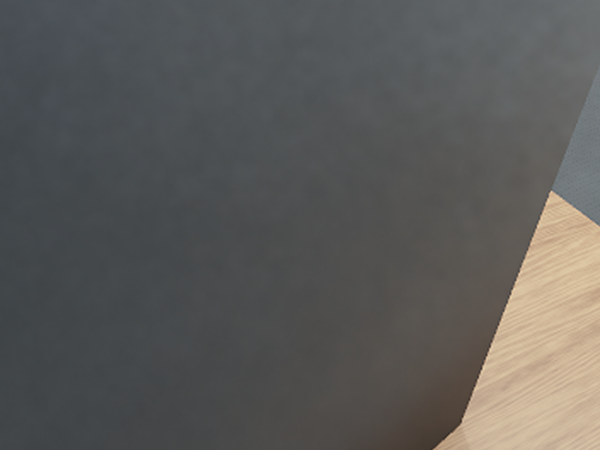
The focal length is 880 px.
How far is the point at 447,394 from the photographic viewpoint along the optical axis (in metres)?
0.803

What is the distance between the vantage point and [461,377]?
0.806 metres

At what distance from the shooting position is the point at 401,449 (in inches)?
31.04

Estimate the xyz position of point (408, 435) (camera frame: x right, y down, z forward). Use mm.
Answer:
(90, 177, 781)

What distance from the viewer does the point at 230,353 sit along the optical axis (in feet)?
1.501

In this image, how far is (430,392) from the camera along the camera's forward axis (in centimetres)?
76.1

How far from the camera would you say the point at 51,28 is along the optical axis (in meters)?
0.256

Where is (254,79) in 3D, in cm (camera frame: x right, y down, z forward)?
(-1.8, -5.7, 34.6)

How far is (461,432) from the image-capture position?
0.890m

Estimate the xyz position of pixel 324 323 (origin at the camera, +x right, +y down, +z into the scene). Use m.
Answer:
(0.014, 0.056, 0.524)

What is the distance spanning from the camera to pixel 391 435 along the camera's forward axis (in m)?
0.744

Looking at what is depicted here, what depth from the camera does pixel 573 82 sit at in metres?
0.615
